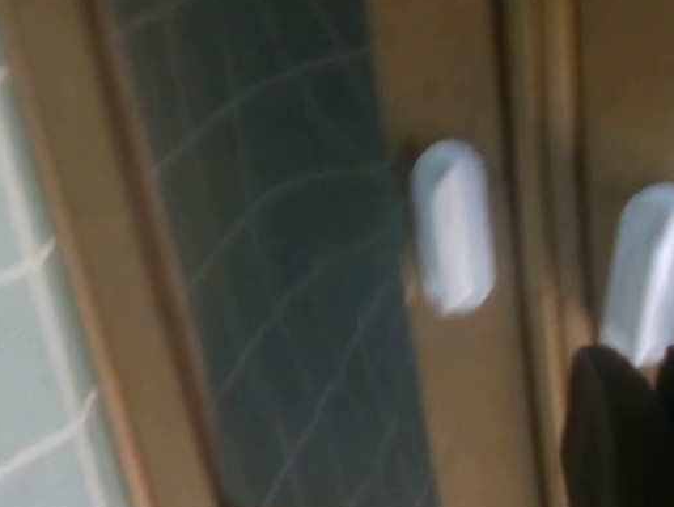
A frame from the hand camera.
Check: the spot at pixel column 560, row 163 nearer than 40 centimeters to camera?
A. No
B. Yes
B.

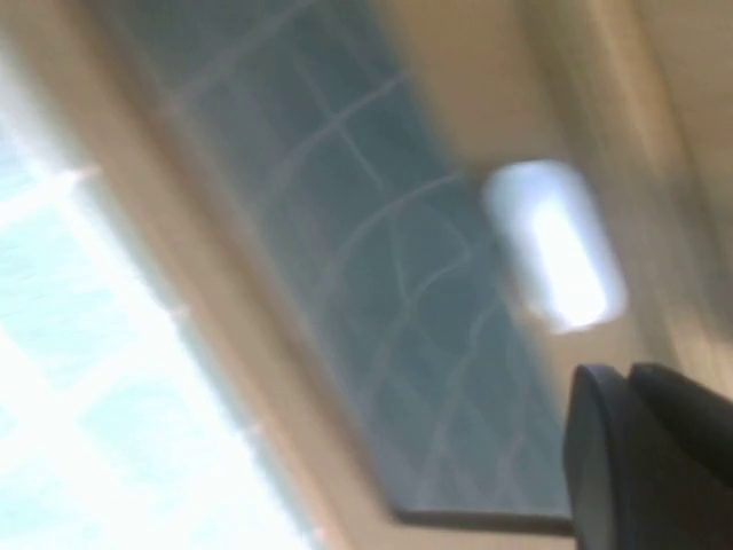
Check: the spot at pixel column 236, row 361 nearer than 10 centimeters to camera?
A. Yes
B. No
B.

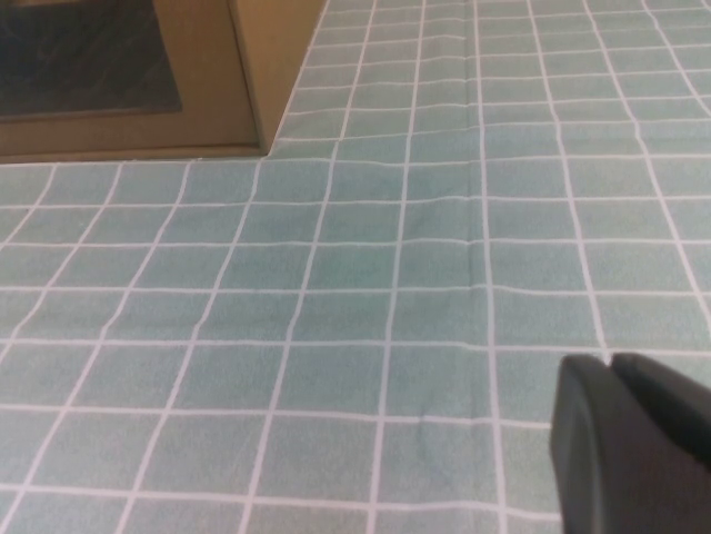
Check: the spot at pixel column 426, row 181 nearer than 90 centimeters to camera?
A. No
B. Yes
B.

